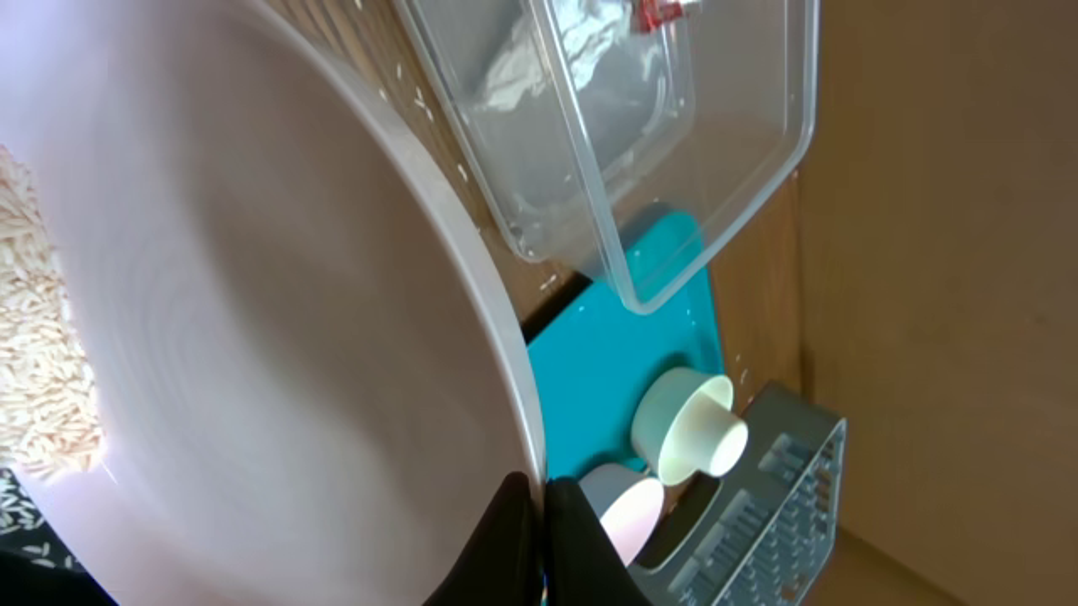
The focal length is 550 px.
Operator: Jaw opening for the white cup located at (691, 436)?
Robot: 9.4 cm
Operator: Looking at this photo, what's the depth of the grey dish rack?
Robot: 65.0 cm
